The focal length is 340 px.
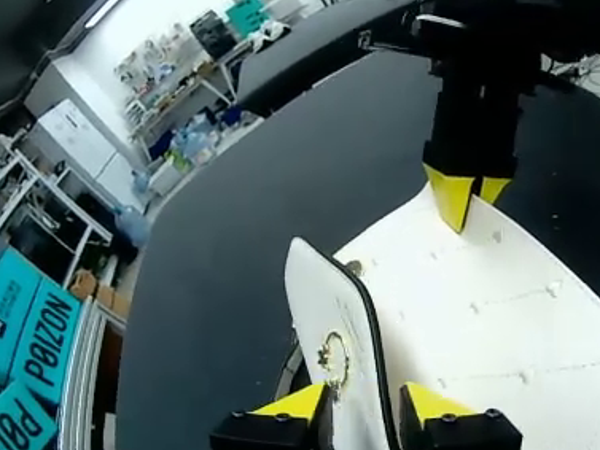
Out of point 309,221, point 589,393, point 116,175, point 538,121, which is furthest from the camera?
point 116,175

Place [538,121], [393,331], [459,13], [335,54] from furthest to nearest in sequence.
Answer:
[335,54] → [538,121] → [393,331] → [459,13]

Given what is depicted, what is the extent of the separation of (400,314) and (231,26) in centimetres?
463.9

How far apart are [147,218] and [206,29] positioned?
245.6 cm

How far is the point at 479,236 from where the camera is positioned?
0.559 feet

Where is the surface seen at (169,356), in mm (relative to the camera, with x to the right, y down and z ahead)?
(-168, 154, 372)

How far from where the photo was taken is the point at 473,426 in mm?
69

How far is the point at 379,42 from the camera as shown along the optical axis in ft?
0.437

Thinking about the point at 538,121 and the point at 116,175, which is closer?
the point at 538,121

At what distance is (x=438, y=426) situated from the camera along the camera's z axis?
0.072m

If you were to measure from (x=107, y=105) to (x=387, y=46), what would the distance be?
509.9 cm

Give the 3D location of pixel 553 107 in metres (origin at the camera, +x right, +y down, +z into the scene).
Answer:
(0.249, -0.134, 0.260)

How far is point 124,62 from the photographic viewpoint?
12.787 feet

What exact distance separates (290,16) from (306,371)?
4464 mm

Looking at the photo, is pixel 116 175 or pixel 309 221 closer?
pixel 309 221

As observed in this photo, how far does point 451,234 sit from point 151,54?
4.969 meters

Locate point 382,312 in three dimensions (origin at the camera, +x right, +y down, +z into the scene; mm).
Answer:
(49, 52, 191)

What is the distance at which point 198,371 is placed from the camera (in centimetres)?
32.1

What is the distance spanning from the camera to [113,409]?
0.944m

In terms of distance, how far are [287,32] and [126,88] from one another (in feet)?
11.436

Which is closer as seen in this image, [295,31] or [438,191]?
[438,191]

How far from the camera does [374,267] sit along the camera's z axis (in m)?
0.212

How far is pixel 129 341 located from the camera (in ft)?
1.556
